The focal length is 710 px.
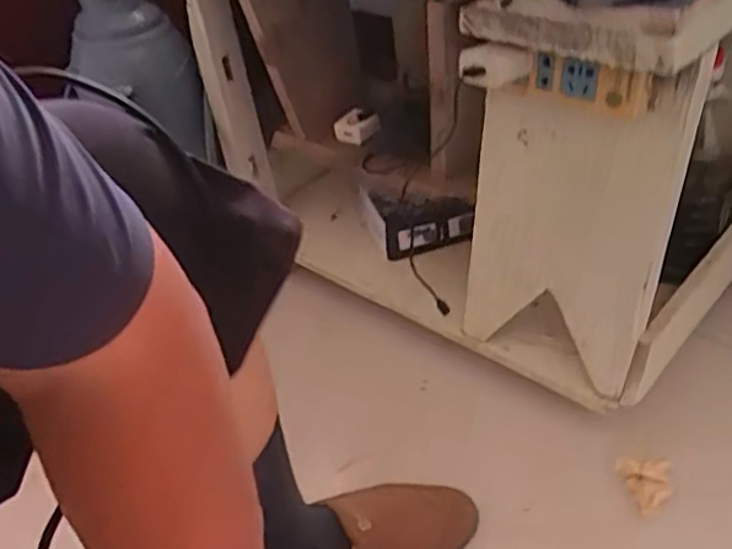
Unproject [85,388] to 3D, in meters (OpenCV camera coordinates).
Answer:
(-0.111, 0.046, 0.299)

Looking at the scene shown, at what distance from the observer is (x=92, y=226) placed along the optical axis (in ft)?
0.92

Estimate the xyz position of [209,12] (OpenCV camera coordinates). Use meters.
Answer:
(-0.176, -0.300, 0.878)

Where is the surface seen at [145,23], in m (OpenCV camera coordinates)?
(-0.259, -0.297, 0.918)

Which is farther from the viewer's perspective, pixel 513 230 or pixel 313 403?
pixel 313 403

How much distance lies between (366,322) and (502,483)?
26.9 cm

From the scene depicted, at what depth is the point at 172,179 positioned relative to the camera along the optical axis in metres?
0.41

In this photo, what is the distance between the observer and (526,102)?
628 mm

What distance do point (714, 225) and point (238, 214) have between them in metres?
0.55

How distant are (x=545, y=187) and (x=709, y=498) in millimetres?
353

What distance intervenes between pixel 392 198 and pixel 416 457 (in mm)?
320

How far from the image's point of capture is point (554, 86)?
1.956 ft

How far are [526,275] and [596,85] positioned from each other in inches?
8.44

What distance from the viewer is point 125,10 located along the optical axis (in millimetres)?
917

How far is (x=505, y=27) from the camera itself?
0.57 meters

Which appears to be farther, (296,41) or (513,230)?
(296,41)

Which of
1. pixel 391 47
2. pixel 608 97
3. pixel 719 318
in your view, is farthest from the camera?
pixel 391 47

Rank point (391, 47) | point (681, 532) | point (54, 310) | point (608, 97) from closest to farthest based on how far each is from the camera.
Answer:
point (54, 310) → point (608, 97) → point (681, 532) → point (391, 47)

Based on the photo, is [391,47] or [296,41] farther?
[391,47]

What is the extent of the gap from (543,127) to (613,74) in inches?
3.93

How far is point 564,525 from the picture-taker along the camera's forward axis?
2.265 feet

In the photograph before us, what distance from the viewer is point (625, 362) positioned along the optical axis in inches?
26.65

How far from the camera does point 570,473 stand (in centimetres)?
73.1
